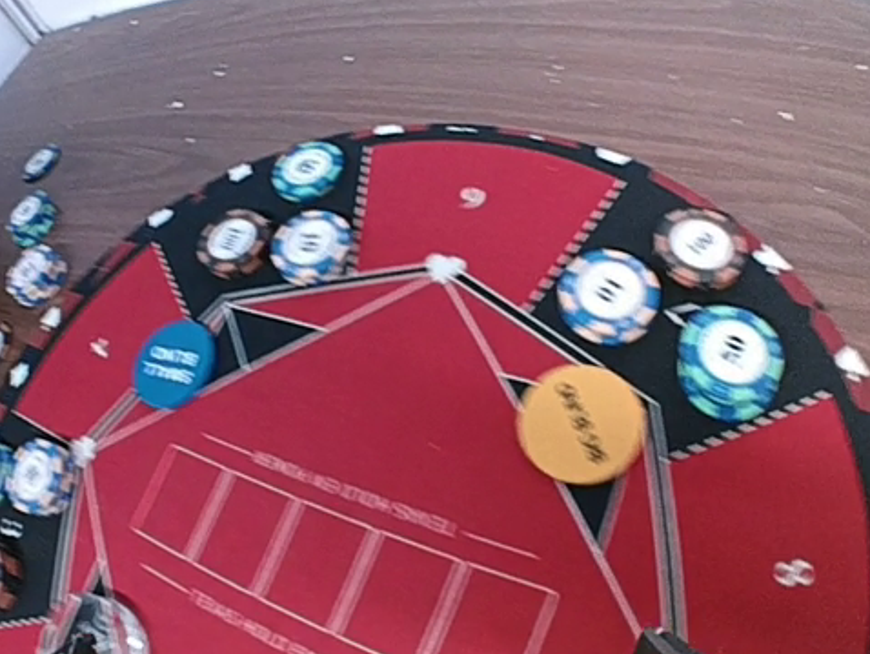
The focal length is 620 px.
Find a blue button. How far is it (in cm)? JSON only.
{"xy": [177, 361], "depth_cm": 30.3}
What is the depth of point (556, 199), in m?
0.282
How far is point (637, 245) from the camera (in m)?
0.257
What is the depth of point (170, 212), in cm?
36.6
